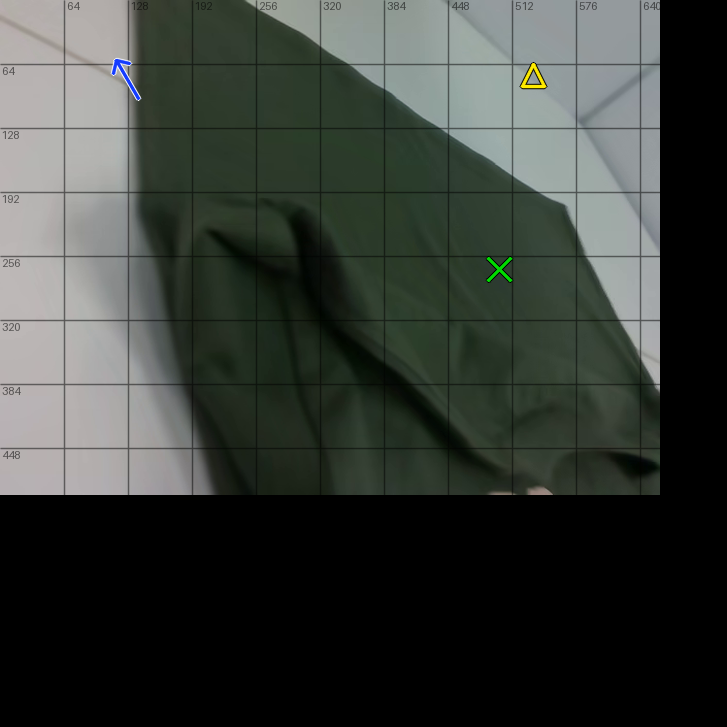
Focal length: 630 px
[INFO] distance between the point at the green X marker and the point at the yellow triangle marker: 0.685m
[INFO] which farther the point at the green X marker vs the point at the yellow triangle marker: the point at the yellow triangle marker
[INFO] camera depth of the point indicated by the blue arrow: 0.314m
